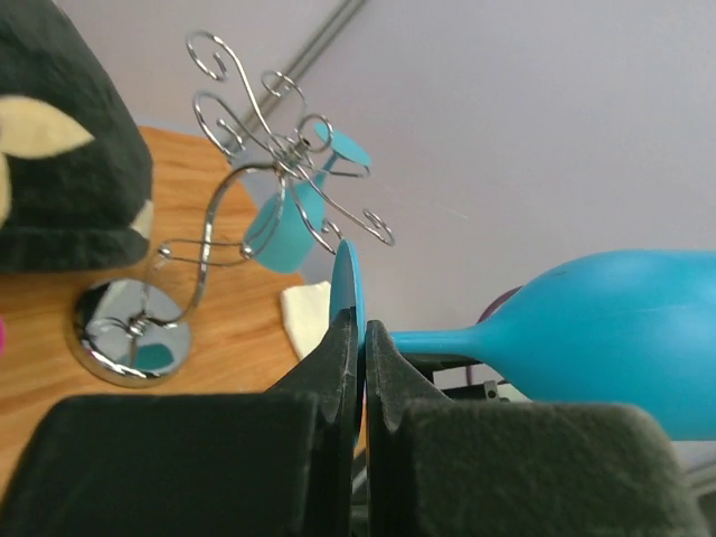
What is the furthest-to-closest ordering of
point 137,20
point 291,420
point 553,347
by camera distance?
point 137,20 > point 553,347 > point 291,420

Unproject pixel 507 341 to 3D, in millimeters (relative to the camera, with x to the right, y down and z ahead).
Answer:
(52, 25, 159)

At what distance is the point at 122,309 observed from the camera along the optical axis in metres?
0.528

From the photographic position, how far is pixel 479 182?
0.791m

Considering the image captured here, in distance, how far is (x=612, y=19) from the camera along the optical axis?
670mm

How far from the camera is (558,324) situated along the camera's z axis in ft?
0.507

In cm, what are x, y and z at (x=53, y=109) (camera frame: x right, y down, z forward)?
(-26.3, -13.8, 36.3)

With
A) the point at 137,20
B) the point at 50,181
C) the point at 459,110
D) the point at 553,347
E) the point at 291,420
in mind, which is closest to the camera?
the point at 291,420

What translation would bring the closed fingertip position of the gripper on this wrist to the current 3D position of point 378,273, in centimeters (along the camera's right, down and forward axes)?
(2.9, -1.6, 75.0)

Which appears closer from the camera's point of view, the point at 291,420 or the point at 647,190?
the point at 291,420

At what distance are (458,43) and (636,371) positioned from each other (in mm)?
779

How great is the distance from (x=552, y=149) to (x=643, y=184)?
15.0 centimetres

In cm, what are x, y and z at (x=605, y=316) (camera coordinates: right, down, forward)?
(8.4, 1.5, 15.1)

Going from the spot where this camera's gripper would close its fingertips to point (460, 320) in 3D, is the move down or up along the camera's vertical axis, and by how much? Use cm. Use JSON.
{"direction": "down", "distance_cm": 7.3}

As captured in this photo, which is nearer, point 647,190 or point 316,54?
point 647,190

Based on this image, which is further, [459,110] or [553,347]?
[459,110]

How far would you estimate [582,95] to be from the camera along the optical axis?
2.299 feet

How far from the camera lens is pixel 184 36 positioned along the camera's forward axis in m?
0.713

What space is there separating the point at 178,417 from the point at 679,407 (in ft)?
0.546

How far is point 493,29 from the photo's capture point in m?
0.750

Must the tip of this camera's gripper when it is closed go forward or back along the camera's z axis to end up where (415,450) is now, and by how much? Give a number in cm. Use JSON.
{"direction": "back", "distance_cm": 11.4}

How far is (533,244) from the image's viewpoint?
76.0cm

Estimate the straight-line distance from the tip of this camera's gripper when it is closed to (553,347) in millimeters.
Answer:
67

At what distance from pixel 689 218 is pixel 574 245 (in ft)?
0.538

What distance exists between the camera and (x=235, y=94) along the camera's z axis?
0.901 meters

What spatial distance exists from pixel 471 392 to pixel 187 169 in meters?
0.713

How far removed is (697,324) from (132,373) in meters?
0.523
